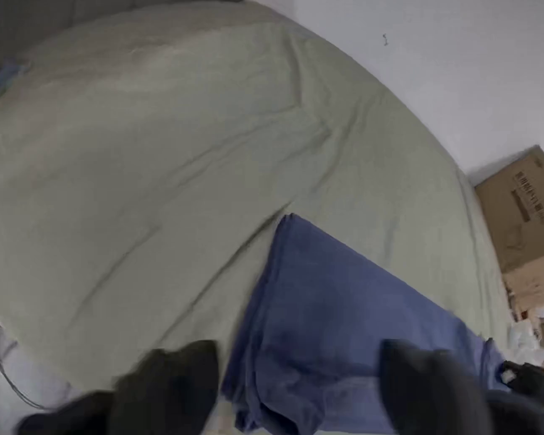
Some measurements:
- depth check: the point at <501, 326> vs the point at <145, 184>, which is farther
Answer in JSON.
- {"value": "point at <501, 326>"}
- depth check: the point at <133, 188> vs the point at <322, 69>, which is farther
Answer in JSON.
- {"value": "point at <322, 69>"}
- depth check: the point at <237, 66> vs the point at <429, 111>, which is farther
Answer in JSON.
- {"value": "point at <429, 111>"}
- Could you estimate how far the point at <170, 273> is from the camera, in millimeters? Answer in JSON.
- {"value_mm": 168}
